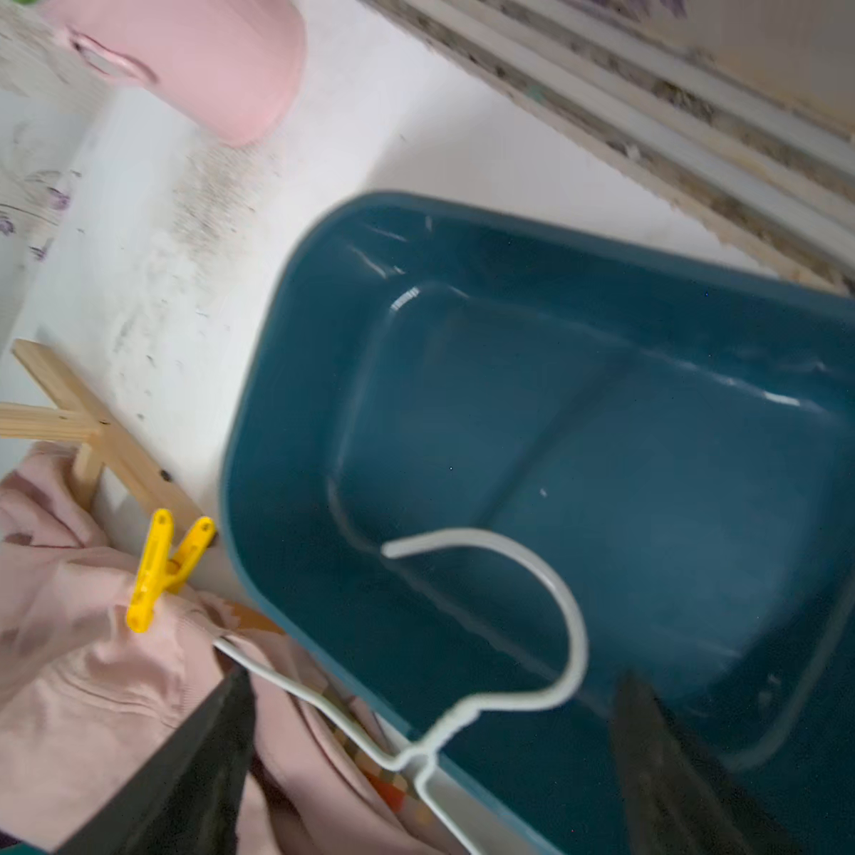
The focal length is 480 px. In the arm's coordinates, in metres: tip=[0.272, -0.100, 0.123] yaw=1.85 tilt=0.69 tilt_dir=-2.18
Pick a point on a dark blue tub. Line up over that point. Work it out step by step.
Dark blue tub: at (796, 491)
Spot straight below the gripper: (563, 569)
Error right in the picture ≈ 0.080 m
Error up in the picture ≈ 0.034 m
Picture right, in the arm's axes = (cos(yaw), sin(yaw)) = (cos(1.85), sin(1.85)) = (-0.276, 0.961)
Picture up, in the arm's axes = (-sin(yaw), cos(yaw)) = (-0.961, -0.276)
Move = error right × picture right + error up × picture up = 0.080 × (-0.276, 0.961) + 0.034 × (-0.961, -0.276) = (-0.055, 0.067) m
Goal = tip + move = (0.272, -0.100) + (-0.055, 0.067) = (0.217, -0.033) m
Length of the move = √((-0.055)² + 0.067²) = 0.087 m
Lined up before moving (within 0.02 m)? 0.087 ≥ 0.02, so no
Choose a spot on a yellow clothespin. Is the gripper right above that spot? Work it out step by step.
Yellow clothespin: at (164, 571)
Spot straight below the gripper: (563, 569)
Error right in the picture ≈ -0.182 m
Error up in the picture ≈ -0.010 m
Picture right, in the arm's axes = (cos(yaw), sin(yaw)) = (cos(1.85), sin(1.85)) = (-0.276, 0.961)
Picture up, in the arm's axes = (-sin(yaw), cos(yaw)) = (-0.961, -0.276)
Move = error right × picture right + error up × picture up = -0.182 × (-0.276, 0.961) + (-0.010) × (-0.961, -0.276) = (0.060, -0.172) m
Goal = tip + move = (0.272, -0.100) + (0.060, -0.172) = (0.332, -0.272) m
Length of the move = √(0.060² + (-0.172)²) = 0.182 m
Lined up (within 0.02 m)? 0.182 ≥ 0.02, so no
